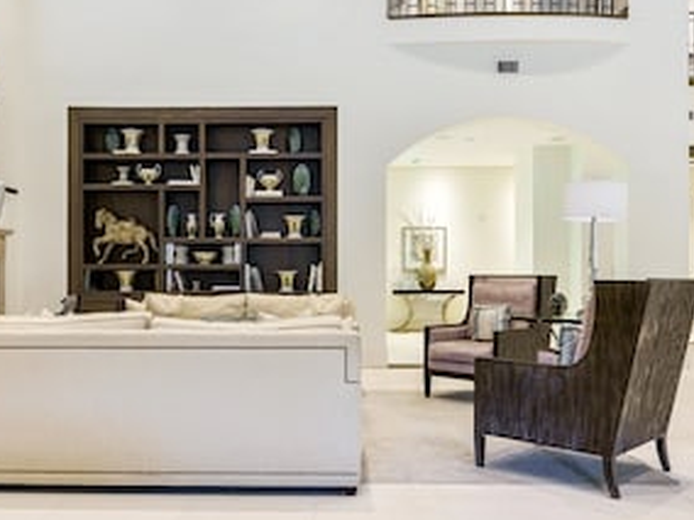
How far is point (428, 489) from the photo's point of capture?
148 inches

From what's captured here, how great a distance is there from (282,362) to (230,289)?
4007 mm

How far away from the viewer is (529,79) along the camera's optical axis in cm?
764

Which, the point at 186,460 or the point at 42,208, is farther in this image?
the point at 42,208

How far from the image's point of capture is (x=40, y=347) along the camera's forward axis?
3546 mm

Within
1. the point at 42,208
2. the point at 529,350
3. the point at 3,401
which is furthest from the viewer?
the point at 42,208

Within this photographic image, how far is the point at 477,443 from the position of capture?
13.6ft

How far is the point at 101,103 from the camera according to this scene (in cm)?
743

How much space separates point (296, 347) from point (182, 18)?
16.1 feet

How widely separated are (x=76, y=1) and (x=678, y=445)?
20.9 ft

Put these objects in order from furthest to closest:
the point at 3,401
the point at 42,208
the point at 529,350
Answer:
the point at 42,208
the point at 529,350
the point at 3,401

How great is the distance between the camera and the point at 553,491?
3.74 m

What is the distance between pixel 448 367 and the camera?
605cm

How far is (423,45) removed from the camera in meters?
7.51

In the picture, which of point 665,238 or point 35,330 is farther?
point 665,238

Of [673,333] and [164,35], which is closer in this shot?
[673,333]

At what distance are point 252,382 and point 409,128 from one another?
452cm

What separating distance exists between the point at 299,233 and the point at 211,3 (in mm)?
2362

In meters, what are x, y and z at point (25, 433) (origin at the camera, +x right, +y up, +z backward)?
(-1.49, -0.80, -3.57)

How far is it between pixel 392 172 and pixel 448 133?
4.02m

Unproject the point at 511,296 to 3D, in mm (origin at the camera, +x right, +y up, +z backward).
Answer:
(1331, -296, -6408)

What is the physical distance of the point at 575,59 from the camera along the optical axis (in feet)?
25.0

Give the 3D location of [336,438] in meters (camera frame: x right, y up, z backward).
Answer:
(-0.05, -0.81, -3.57)
